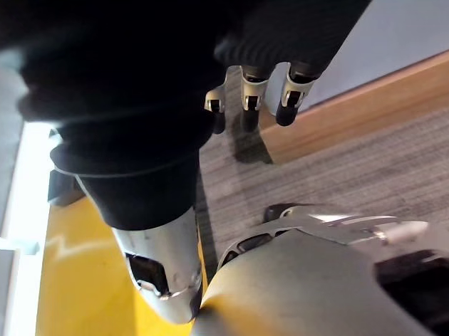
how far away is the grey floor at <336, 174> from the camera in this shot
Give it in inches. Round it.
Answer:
Its depth is about 23 inches.
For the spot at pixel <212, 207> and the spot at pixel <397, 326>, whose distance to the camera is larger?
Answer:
The spot at pixel <212, 207>, it's more distant.
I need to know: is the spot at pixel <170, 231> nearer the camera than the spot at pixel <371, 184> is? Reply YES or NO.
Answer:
YES.
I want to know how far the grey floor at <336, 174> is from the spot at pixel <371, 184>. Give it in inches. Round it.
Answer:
About 3 inches, straight-line.
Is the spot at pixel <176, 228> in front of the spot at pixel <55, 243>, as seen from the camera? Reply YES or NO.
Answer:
YES.
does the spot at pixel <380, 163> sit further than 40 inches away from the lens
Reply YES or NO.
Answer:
NO.
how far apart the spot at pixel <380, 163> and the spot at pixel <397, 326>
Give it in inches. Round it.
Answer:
roughly 23 inches
